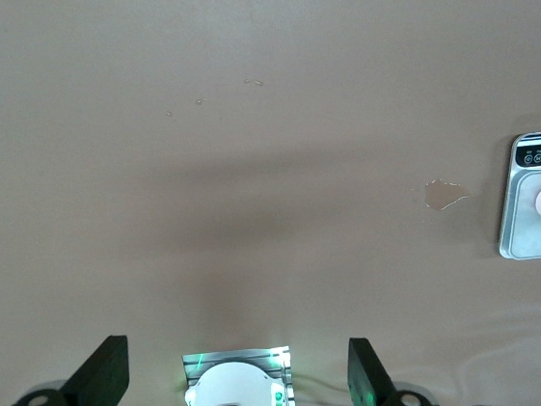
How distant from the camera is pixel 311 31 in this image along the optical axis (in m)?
0.495

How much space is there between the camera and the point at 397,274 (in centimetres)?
63.3

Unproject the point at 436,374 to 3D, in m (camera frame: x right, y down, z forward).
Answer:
(0.318, 0.329, 0.715)

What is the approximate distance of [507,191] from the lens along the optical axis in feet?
1.868

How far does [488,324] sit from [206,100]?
0.625 metres

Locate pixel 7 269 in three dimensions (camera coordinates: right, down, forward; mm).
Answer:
(-431, 109, 597)

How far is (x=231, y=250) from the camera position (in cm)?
60.3

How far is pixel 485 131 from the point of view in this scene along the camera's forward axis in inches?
21.78

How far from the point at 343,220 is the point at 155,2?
40.5 centimetres

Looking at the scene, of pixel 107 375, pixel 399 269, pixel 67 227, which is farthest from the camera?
pixel 399 269

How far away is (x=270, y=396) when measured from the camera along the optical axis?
2.146 ft

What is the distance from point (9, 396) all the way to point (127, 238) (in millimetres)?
423

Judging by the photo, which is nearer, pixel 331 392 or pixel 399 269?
pixel 399 269

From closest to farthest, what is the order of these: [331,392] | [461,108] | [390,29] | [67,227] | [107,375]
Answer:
[107,375]
[390,29]
[461,108]
[67,227]
[331,392]

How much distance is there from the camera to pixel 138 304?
63.2 cm

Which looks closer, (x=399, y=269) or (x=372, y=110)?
(x=372, y=110)

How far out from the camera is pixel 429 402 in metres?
0.105

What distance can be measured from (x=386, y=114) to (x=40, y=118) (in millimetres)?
490

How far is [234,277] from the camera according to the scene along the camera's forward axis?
0.621m

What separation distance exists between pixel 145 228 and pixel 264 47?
322 millimetres

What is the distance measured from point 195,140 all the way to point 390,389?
0.472 meters

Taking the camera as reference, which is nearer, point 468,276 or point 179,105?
point 179,105

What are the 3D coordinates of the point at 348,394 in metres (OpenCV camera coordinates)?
(0.152, 0.374, 0.724)
